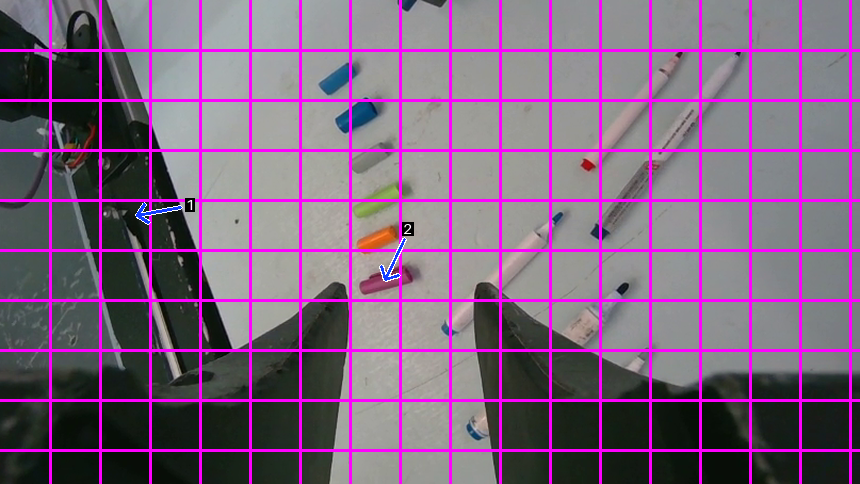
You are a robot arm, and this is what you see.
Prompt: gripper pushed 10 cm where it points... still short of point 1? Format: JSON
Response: {"answer": true}

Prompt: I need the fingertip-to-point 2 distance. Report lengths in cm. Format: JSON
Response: {"answer_cm": 19.1}

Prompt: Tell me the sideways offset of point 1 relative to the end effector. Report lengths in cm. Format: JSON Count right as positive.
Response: {"right_cm": -28.7}

